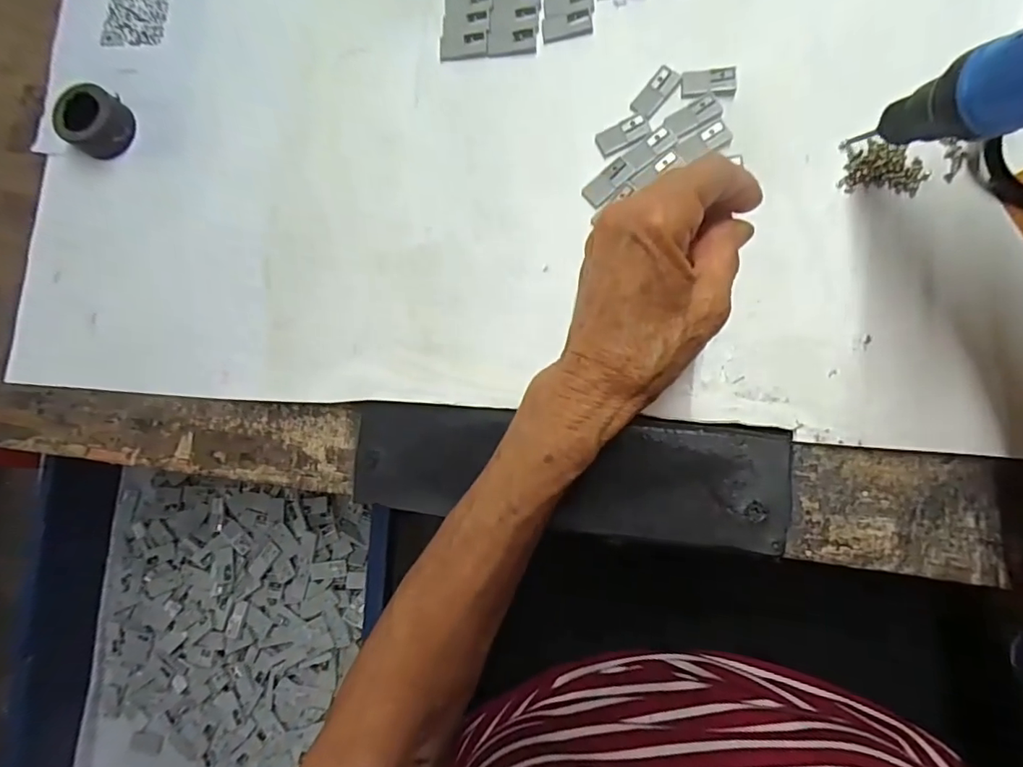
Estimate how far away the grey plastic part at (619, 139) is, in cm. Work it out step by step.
Edges: (597, 147), (648, 121)
Actual size ~ 3.1 cm
Size in pixels = sqrt((648 - 597)**2 + (147 - 121)**2) = 57 px
Focal length ~ 530 px
Distance = focal length * actual size / size in pixels = 530 * 3.1 / 57 = 28.8 cm
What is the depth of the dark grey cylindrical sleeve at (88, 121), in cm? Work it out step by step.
Edges: (58, 98), (130, 144)
Actual size ~ 5.2 cm
Size in pixels = sqrt((130 - 58)**2 + (144 - 98)**2) = 85 px
Distance = focal length * actual size / size in pixels = 530 * 5.2 / 85 = 32.4 cm
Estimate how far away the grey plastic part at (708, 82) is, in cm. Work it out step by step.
Edges: (680, 85), (737, 80)
Actual size ~ 3.1 cm
Size in pixels = sqrt((737 - 680)**2 + (85 - 80)**2) = 57 px
Distance = focal length * actual size / size in pixels = 530 * 3.1 / 57 = 28.8 cm
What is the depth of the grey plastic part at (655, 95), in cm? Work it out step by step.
Edges: (674, 70), (637, 114)
Actual size ~ 3.1 cm
Size in pixels = sqrt((674 - 637)**2 + (114 - 70)**2) = 57 px
Distance = focal length * actual size / size in pixels = 530 * 3.1 / 57 = 28.8 cm
